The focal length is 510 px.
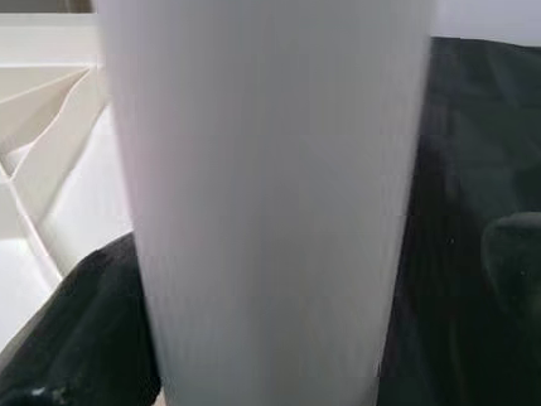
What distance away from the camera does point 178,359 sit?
72 millimetres

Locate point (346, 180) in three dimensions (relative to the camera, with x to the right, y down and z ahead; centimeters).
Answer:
(0.9, -0.3, 5.9)

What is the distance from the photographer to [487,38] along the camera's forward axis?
520 mm

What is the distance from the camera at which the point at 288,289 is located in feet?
0.208

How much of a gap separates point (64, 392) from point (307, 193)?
35 millimetres

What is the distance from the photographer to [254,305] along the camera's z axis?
0.212 ft

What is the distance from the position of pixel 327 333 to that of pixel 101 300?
1.16 inches

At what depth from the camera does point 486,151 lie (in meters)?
0.350

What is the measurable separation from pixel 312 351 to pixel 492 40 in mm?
541

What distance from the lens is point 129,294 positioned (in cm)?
6.9

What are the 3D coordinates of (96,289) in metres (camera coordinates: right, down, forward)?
(-0.023, 0.011, 0.069)

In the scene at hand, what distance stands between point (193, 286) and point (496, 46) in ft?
1.796

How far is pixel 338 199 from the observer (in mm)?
59

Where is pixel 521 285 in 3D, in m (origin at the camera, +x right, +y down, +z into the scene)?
(0.041, 0.014, 0.082)

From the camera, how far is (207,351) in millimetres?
69

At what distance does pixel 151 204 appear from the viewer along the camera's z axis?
63 millimetres
